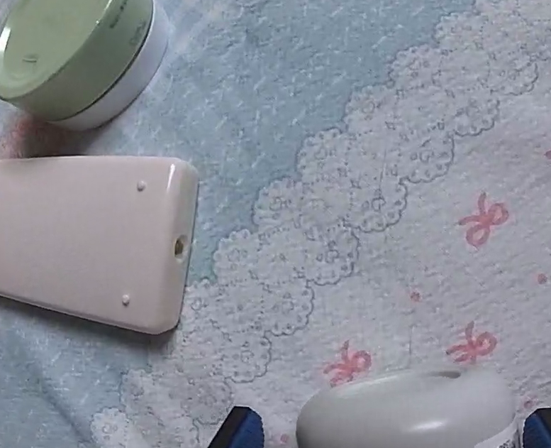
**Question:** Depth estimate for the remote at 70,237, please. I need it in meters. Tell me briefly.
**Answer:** The camera is separated from the remote at 70,237 by 0.144 meters.

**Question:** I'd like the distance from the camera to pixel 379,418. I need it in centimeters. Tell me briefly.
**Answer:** From the viewpoint of this photo, pixel 379,418 is 7.7 centimeters away.

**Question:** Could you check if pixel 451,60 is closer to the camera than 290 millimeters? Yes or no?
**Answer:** Yes

